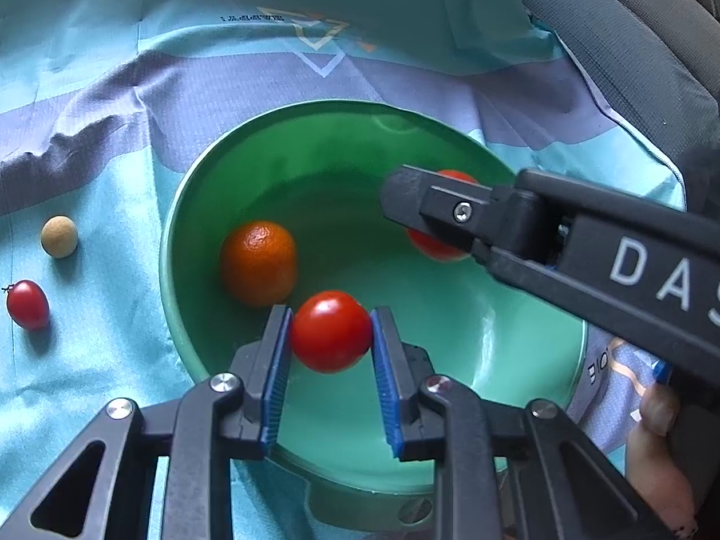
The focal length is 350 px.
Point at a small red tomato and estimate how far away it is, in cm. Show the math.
Pixel: (332, 331)
Edge pixels: (301, 362), (359, 303)
Size in the image = √((359 − 301)² + (362 − 303)²) = 83 px
True size ≈ 2.7 cm
Depth = focal length × true size ÷ size in the image = 350 × 2.7 ÷ 83 = 11.4 cm
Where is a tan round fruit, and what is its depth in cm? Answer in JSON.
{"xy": [60, 237], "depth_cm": 16.4}
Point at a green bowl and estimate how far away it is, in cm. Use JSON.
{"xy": [197, 221], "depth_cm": 14.8}
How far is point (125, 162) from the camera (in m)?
0.189
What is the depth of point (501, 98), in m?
0.475
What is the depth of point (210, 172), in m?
0.153
